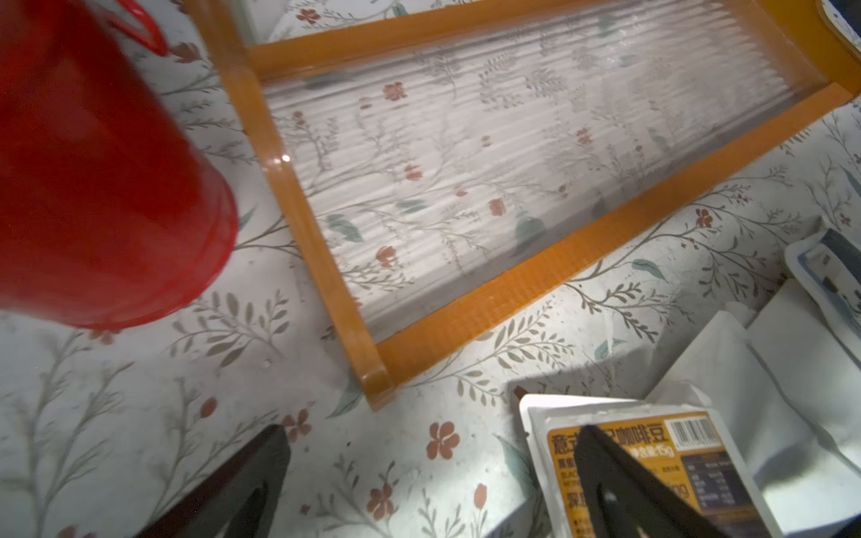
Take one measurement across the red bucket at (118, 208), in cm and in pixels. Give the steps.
True size ≈ 10.3 cm
Edges: (118, 47), (118, 328)
Size in the image = 328 − 47 = 281 px
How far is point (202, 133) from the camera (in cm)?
17.0
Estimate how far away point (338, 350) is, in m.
0.151
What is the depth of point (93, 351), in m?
0.132
